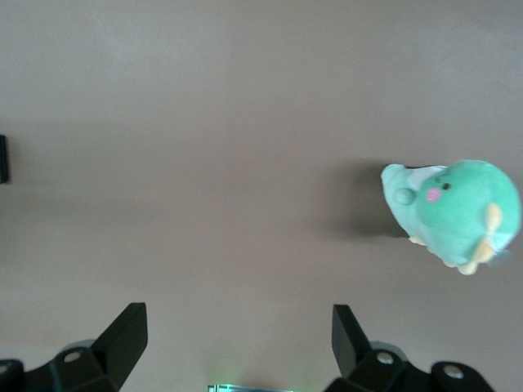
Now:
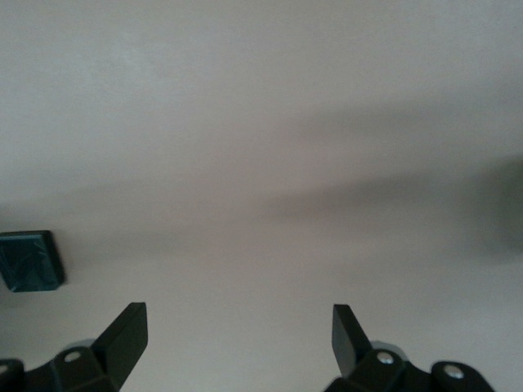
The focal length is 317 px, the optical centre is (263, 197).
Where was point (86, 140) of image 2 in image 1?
[52, 71]
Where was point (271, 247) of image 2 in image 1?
[178, 188]
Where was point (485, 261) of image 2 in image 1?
[336, 236]
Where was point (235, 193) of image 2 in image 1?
[158, 139]
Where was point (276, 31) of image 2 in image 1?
[207, 26]
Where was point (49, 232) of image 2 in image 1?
[5, 137]
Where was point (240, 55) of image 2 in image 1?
[178, 37]
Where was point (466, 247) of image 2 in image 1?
[323, 221]
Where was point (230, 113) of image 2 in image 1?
[164, 77]
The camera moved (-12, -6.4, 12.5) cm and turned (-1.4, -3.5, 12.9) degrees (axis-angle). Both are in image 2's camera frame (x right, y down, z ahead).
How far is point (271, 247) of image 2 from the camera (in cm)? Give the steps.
In image 1: (178, 188)
Lens distortion: small
Without the rotation = (178, 188) rotated by (1.4, 3.5, -12.9) degrees = (198, 197)
Disparity in x = 198 - 271 = -73 px
Pixels from centre = 198 - 263 = -65 px
Depth = (focal length * move right - pixels from centre * move ahead) / disparity = (317 * (-12) - (-65) * 12.5) / (-73) = (-3804 - (-812.5)) / (-73) = -2991.5 / (-73) = 41.0 cm
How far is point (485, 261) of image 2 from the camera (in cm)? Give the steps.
In image 1: (336, 236)
Lens distortion: small
Without the rotation = (336, 236) rotated by (1.4, 3.5, -12.9) degrees = (363, 209)
Disparity in x = 363 - 485 = -122 px
Pixels from centre = 363 - 263 = 100 px
Depth = (focal length * move right - pixels from centre * move ahead) / disparity = (317 * (-12) - 100 * 12.5) / (-122) = (-3804 - 1250) / (-122) = -5054 / (-122) = 41.4 cm
